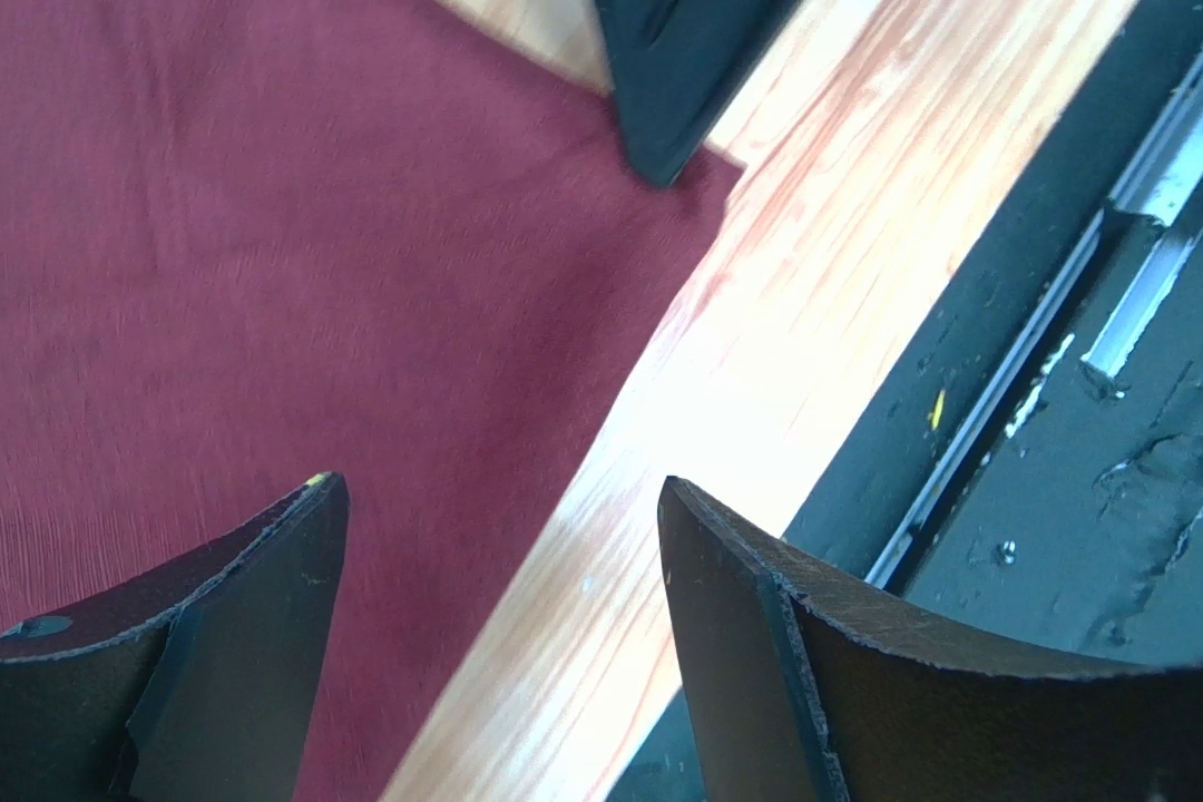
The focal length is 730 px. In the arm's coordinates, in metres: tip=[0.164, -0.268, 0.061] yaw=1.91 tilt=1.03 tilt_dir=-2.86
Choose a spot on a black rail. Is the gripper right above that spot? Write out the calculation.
Black rail: at (988, 418)
Going straight down, the gripper lands at: (487, 504)
Error right in the image ≈ 0.161 m
Error up in the image ≈ 0.029 m
Image right, in the arm's axes = (cos(yaw), sin(yaw)) = (cos(1.91), sin(1.91)) = (-0.333, 0.943)
Image up, in the arm's axes = (-sin(yaw), cos(yaw)) = (-0.943, -0.333)
Move = error right × image right + error up × image up = 0.161 × (-0.333, 0.943) + 0.029 × (-0.943, -0.333) = (-0.081, 0.142) m
New position = tip + move = (0.164, -0.268) + (-0.081, 0.142) = (0.083, -0.126) m
Length of the move = √((-0.081)² + 0.142²) = 0.163 m
Lined up (within 0.02 m)? 0.163 ≥ 0.02, so no
